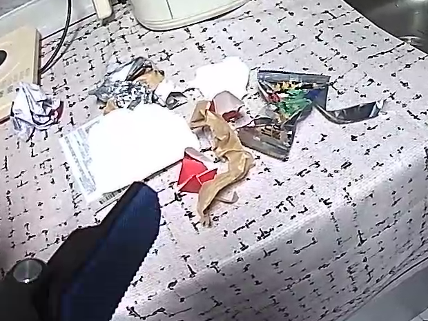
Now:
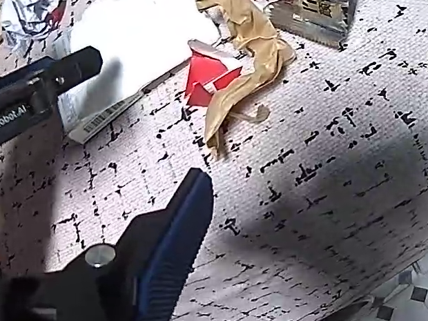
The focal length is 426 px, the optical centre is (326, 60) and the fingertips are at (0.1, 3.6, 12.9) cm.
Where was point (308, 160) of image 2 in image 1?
[265, 226]
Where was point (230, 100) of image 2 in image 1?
[215, 188]
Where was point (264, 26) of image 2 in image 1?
[236, 142]
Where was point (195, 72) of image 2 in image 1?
[185, 169]
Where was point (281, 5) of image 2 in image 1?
[246, 130]
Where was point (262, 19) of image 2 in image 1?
[234, 138]
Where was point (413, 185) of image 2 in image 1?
[330, 250]
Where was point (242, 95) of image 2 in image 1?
[222, 186]
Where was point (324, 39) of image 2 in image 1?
[273, 153]
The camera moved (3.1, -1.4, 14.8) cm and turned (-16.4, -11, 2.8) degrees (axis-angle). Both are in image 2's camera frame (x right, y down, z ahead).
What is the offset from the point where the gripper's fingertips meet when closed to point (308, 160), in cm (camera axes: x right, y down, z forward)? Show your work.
In image 1: (265, 226)
Lens distortion: too large to triangulate
Depth by eye ≈ 22.8 cm
Right of the camera ≈ -1.0 cm
Down from the camera ≈ 5.5 cm
Offset = (right, down, depth) - fingertips = (-1.0, 5.5, 22.8) - (0.1, 3.6, 12.9) = (-1.1, 1.9, 9.9) cm
Between the fingers? no
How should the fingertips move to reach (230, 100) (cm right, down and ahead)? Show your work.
In image 1: (215, 188)
Lens distortion: too large to triangulate
Depth by eye ≈ 22.8 cm
Right of the camera = (x - centre x) × depth / focal length = (230 - 326) × 22.8 / 426 = -5.1 cm
Down from the camera = (y - centre y) × depth / focal length = (100 - 60) × 22.8 / 426 = 2.1 cm
Offset = (right, down, depth) - fingertips = (-5.1, 2.1, 22.8) - (0.1, 3.6, 12.9) = (-5.2, -1.5, 9.9) cm
Between the fingers? no
